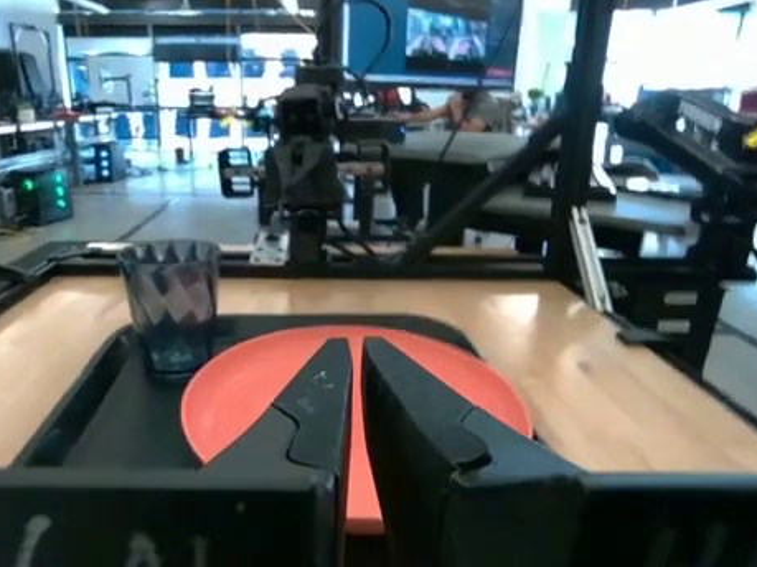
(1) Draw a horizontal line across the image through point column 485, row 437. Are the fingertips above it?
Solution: yes
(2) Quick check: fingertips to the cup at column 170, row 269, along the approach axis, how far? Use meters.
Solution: 0.336 meters
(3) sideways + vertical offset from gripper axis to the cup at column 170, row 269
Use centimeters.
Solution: left by 12.6 centimeters, then down by 9.6 centimeters
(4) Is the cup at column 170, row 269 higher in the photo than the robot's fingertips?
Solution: yes
